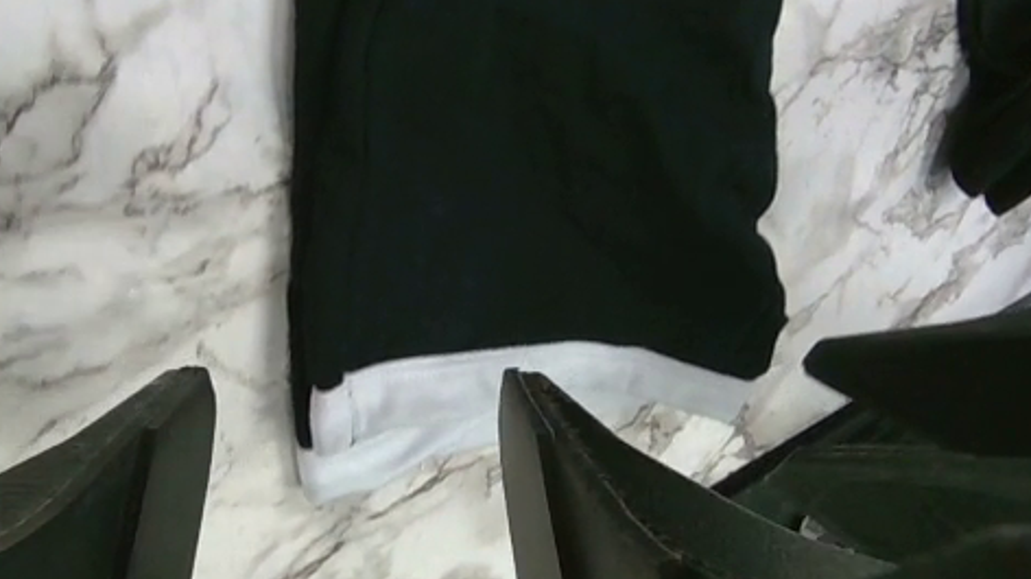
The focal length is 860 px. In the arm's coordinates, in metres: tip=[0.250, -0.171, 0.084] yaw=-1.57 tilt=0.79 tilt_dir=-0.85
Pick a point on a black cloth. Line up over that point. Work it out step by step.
Black cloth: pixel (1010, 134)
Spot straight below the gripper: (183, 270)
Gap right in the image ≈ 0.404 m
Gap up in the image ≈ -0.015 m (measured in the arm's xy plane; from this camera angle, the point appears above the landing spot)
Image right, in the arm's axes = (cos(yaw), sin(yaw)) = (cos(-1.57), sin(-1.57)) = (0.001, -1.000)
Image up, in the arm's axes = (-sin(yaw), cos(yaw)) = (1.000, 0.001)
Move = gap right × image right + gap up × image up = 0.404 × (0.001, -1.000) + (-0.015) × (1.000, 0.001) = (-0.015, -0.404) m
Target = tip + move = (0.250, -0.171) + (-0.015, -0.404) = (0.235, -0.575) m
Length of the move = √((-0.015)² + (-0.404)²) = 0.404 m
Lined up before moving (within 0.02 m)? 0.404 ≥ 0.02, so no
